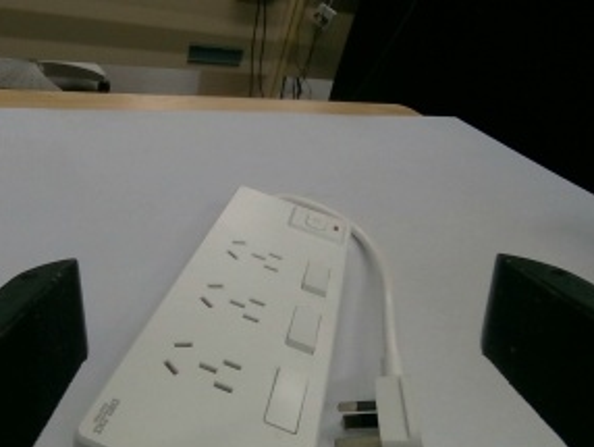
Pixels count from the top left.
To correct an aim that landed on the switch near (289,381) when the power strip was the target, which way in the image should it move, left or right?

left

Taking x as the pixel column, increasing rightward, which object would argmax over x return: the switch or the power strip?

the switch

